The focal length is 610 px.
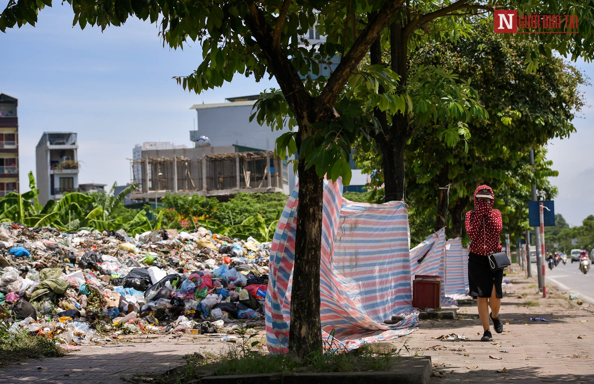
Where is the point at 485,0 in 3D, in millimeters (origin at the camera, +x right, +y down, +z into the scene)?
(3003, -3061, 9664)

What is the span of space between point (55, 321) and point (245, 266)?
24.4 feet

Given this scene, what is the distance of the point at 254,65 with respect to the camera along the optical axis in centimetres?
696

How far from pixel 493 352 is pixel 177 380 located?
3872 mm

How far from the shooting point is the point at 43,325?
10.1 metres

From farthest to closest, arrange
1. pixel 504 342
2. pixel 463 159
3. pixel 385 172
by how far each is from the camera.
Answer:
1. pixel 463 159
2. pixel 385 172
3. pixel 504 342

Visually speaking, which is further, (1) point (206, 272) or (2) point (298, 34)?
(1) point (206, 272)

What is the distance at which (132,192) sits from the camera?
6594 centimetres

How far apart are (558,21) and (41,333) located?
8939mm

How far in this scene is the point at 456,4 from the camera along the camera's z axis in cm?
947

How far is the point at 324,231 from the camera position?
25.5 ft

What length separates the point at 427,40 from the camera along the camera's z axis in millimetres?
12102

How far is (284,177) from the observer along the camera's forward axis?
6962cm

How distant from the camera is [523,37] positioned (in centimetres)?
978

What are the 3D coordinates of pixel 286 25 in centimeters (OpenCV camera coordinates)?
(-11, -177, 644)

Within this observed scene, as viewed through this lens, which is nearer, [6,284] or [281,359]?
[281,359]

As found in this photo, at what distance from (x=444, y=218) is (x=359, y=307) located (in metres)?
9.02

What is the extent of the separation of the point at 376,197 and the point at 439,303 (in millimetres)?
6697

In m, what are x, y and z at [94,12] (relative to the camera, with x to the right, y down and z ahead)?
(-2.09, -1.85, 6.26)

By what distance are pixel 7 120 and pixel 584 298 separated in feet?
242

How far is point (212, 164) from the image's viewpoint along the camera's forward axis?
64.8 metres

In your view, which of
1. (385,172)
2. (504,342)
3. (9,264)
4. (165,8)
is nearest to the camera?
(165,8)

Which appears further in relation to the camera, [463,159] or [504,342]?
[463,159]
